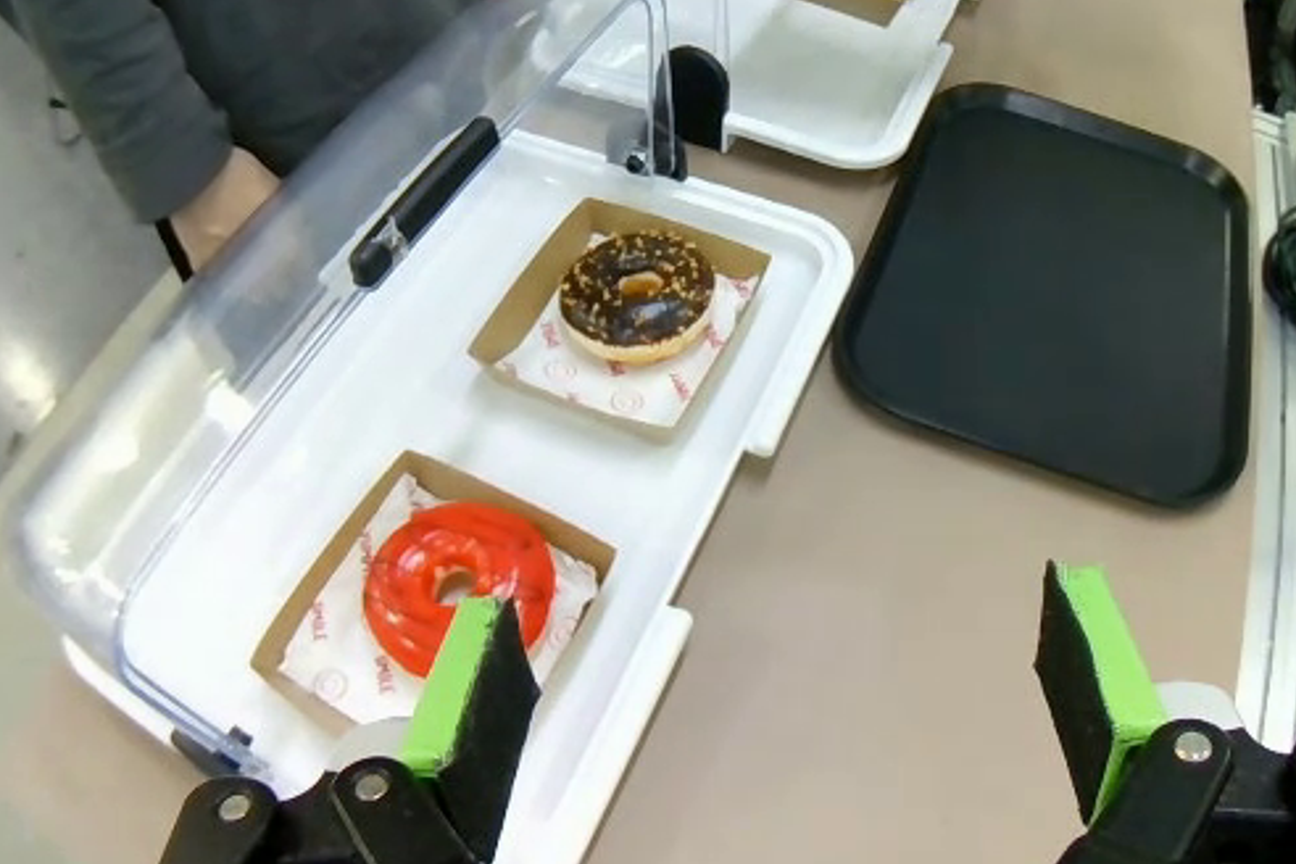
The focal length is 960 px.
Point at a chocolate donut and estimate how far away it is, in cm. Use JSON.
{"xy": [638, 291], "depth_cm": 55.8}
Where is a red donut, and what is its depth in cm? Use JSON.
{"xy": [486, 541], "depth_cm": 44.1}
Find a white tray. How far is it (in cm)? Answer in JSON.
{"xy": [393, 383], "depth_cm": 53.7}
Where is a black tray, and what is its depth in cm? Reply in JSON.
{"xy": [1049, 304], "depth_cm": 60.5}
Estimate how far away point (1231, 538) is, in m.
0.490
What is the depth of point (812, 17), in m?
0.800
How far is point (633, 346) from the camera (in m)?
0.533
